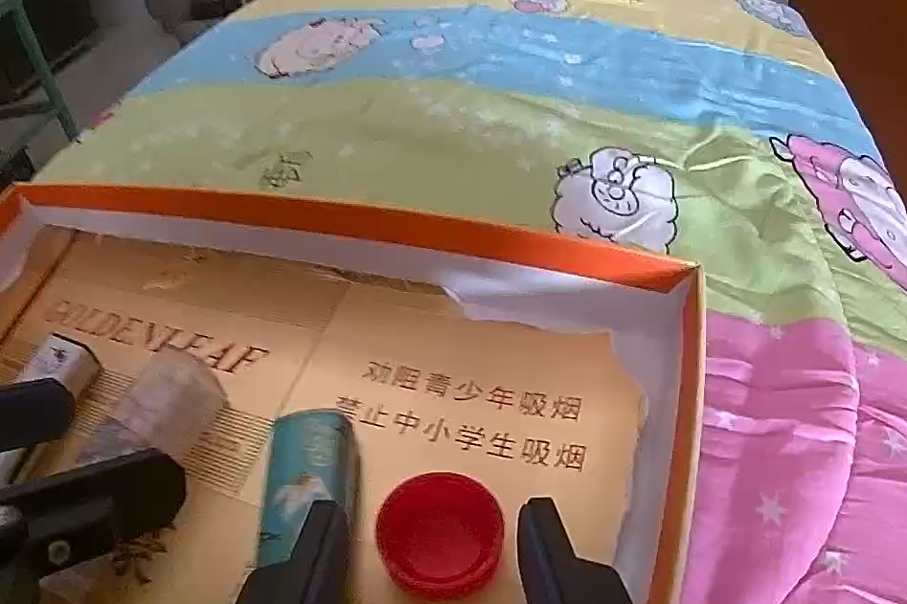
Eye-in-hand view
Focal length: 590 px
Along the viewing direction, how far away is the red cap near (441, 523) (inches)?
approx. 5.6 in
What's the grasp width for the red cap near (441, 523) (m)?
approx. 0.030 m
